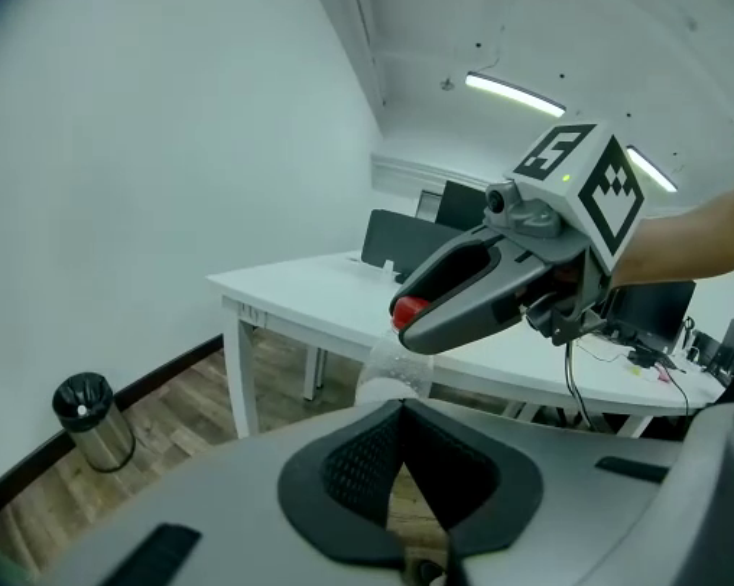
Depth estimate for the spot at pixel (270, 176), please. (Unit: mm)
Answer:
Approximately 1315mm.
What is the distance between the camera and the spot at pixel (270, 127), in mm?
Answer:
1133mm or so.
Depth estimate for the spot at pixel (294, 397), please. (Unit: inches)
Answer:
Approximately 43.7in.
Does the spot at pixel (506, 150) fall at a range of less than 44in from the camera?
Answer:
No.
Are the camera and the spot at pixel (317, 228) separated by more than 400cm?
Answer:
No.
